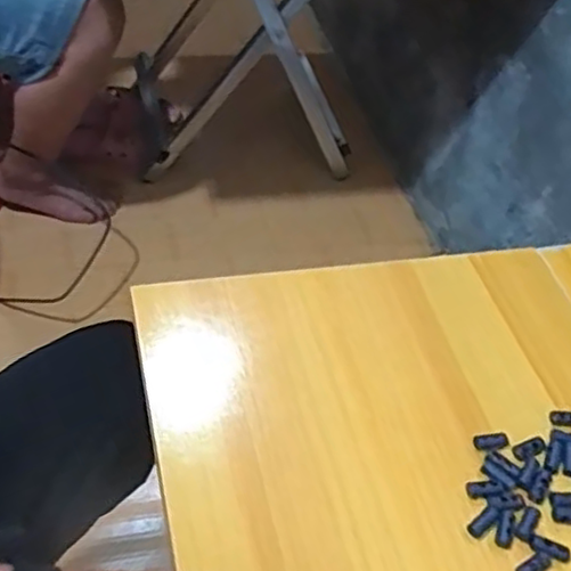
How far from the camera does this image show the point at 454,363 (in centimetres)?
47.0

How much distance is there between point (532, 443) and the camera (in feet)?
1.467

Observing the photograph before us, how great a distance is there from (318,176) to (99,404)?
2.970ft

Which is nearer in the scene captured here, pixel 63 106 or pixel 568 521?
pixel 568 521

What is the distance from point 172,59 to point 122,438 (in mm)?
976

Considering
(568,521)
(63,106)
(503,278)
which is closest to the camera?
(568,521)

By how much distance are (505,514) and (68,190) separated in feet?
2.807

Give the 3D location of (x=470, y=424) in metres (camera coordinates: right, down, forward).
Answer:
(0.105, 0.079, 0.448)

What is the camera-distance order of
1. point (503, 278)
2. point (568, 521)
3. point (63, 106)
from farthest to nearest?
point (63, 106), point (503, 278), point (568, 521)

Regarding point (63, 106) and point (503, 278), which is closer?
point (503, 278)

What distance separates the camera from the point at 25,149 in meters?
0.997

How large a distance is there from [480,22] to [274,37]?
1.163 ft

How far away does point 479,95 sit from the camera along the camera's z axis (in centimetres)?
109.1

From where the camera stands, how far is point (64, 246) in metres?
1.073

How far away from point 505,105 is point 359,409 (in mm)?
729

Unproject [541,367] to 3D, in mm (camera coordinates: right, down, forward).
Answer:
(157, 49, 482)

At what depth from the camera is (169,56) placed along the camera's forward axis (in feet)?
4.222

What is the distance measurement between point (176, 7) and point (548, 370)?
0.943 meters

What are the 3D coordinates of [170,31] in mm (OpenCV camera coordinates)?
(-207, -459, 1242)

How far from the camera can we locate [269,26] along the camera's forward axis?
1.045 meters

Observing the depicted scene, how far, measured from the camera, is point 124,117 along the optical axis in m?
1.211

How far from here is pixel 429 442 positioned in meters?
0.436
